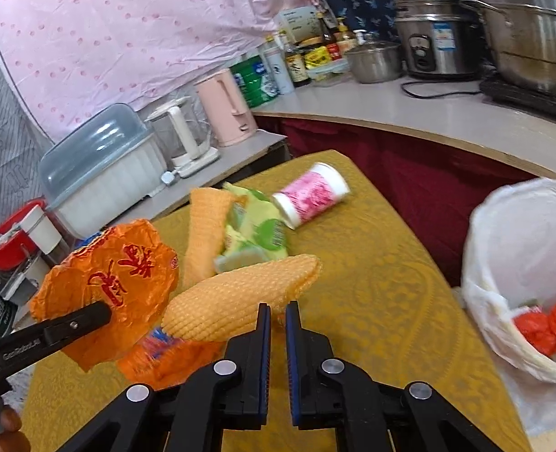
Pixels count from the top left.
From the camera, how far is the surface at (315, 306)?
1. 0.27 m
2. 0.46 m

1

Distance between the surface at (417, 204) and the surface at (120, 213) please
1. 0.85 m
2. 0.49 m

1

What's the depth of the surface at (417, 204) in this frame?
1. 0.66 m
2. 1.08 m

1

